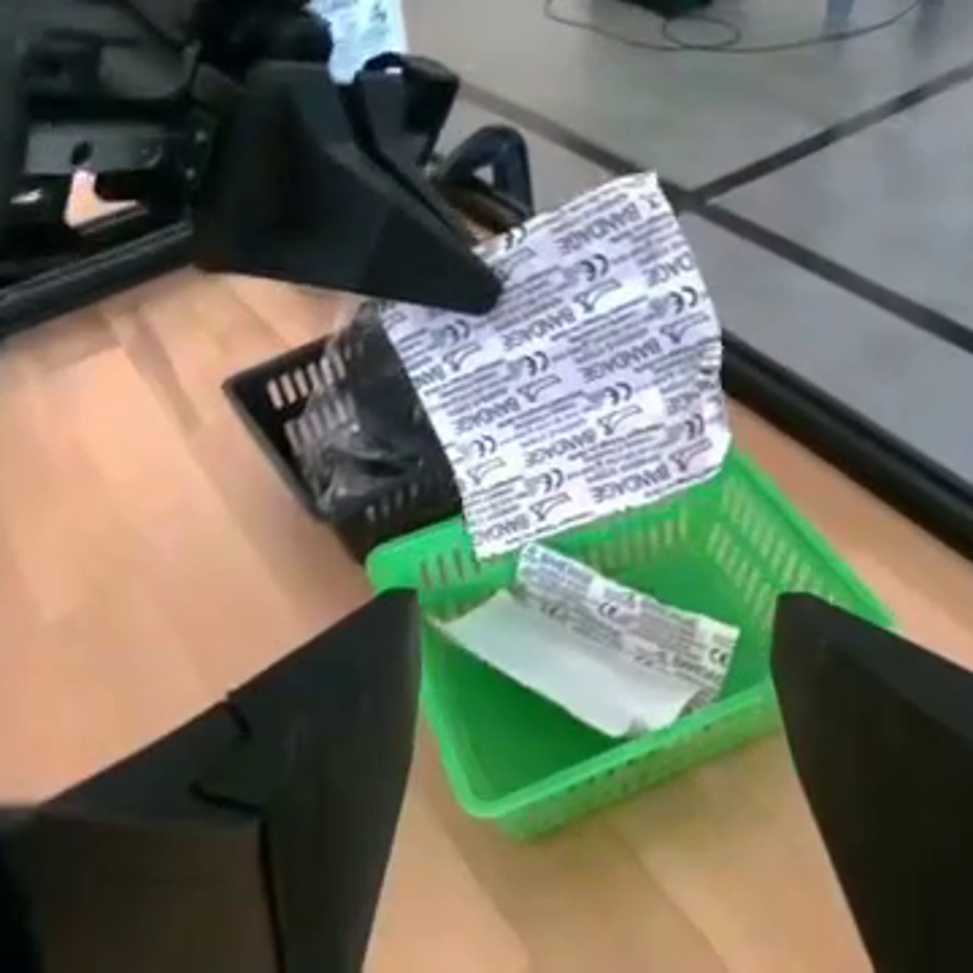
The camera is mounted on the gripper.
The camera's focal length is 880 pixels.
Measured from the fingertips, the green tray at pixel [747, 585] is 26.4 centimetres away.
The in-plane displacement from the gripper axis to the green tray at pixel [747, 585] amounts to 8.1 centimetres right and 10.9 centimetres down.
